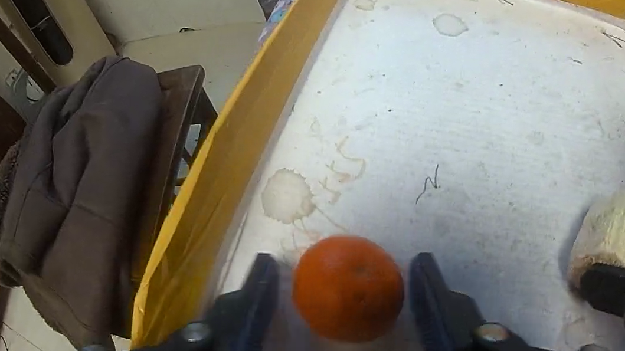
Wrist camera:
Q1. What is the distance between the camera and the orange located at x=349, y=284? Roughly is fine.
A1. Its depth is about 10 centimeters.

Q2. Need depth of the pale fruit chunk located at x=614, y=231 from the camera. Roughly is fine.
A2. About 10 centimeters from the camera.

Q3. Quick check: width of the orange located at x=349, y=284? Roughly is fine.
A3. 3 centimeters wide.

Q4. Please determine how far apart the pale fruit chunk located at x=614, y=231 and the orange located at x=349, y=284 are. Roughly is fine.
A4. The distance is about 9 centimeters.

